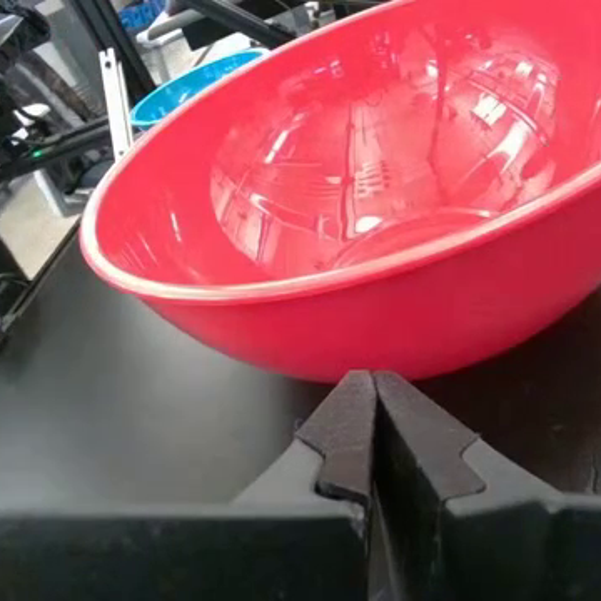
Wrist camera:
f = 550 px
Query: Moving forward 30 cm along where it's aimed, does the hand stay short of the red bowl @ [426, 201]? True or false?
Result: False.
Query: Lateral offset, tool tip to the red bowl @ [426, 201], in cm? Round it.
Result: Right: 6 cm.
